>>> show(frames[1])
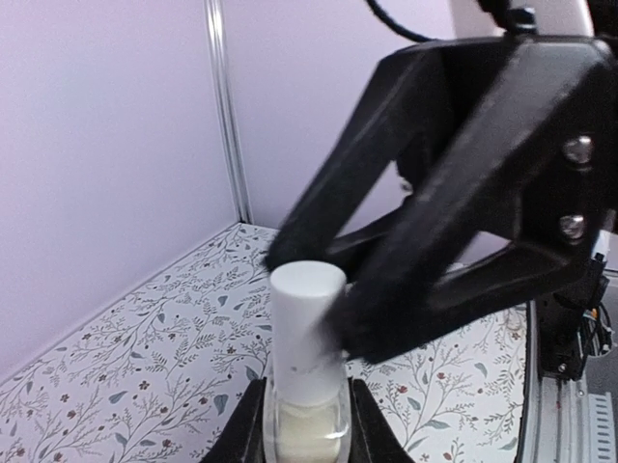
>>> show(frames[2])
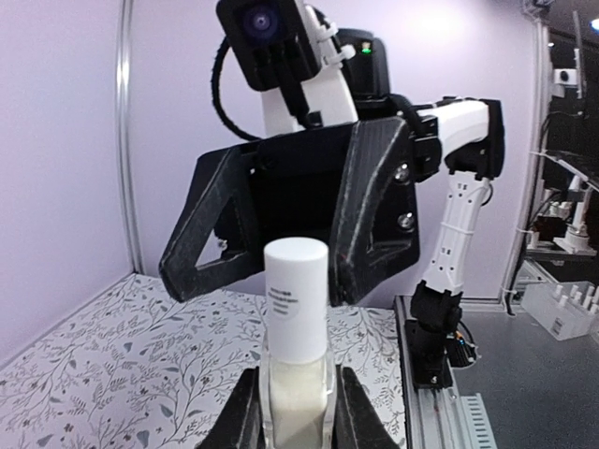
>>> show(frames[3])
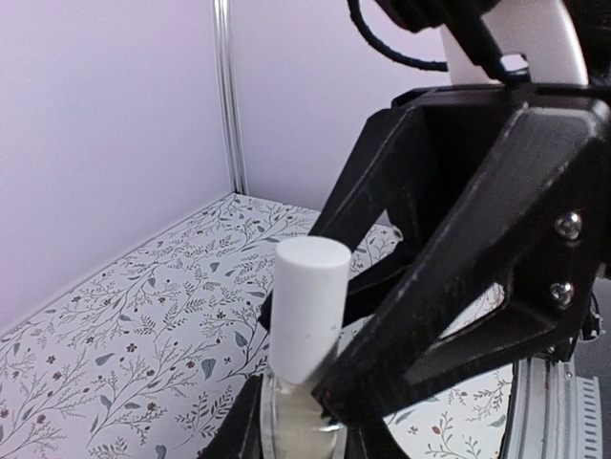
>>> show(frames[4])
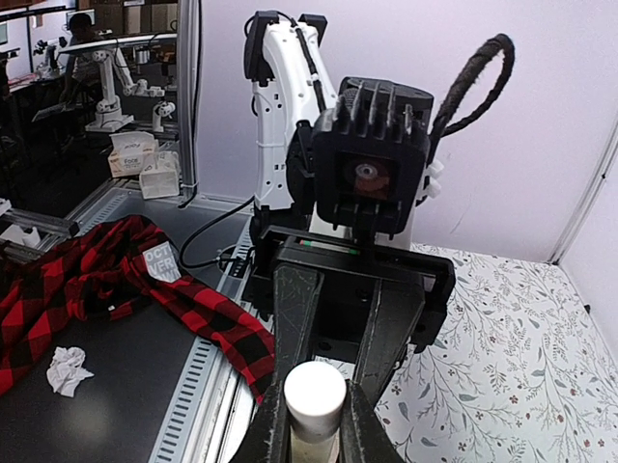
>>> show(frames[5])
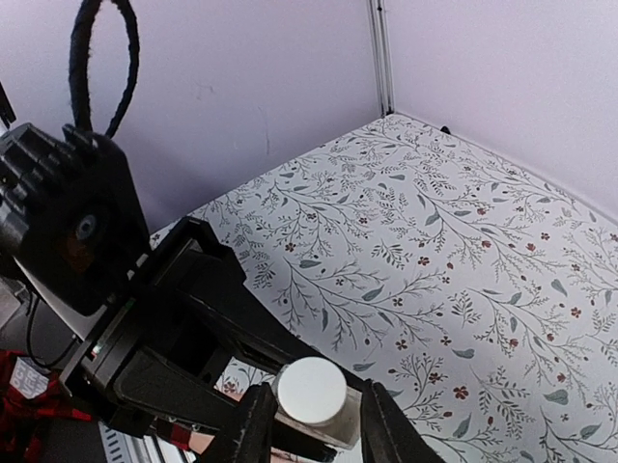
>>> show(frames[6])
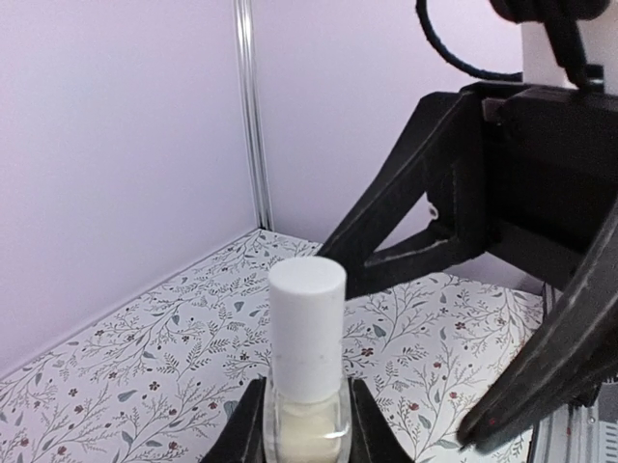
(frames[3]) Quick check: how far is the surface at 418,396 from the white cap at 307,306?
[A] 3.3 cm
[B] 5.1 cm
A
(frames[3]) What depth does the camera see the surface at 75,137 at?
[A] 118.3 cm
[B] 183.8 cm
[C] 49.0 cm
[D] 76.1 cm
C
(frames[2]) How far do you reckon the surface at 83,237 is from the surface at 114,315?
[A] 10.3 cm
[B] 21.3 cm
B
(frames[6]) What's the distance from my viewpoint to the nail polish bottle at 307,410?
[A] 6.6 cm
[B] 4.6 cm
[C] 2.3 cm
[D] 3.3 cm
A
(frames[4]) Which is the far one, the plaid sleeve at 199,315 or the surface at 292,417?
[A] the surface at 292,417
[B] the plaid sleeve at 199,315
B
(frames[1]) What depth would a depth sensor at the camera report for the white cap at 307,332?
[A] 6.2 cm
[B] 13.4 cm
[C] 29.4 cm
A
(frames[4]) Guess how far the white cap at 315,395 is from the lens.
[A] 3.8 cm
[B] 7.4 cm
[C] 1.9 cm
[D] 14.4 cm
B
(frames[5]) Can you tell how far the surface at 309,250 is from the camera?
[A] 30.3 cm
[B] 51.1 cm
B
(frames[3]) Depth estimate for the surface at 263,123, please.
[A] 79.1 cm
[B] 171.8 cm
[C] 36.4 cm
A
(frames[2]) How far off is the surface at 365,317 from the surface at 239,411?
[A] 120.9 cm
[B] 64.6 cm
B
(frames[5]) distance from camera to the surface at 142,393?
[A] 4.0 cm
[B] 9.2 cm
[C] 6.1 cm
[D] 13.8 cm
B
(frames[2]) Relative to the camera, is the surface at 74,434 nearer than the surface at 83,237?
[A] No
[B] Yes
B
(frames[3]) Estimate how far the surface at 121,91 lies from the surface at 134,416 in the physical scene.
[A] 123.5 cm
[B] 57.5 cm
B
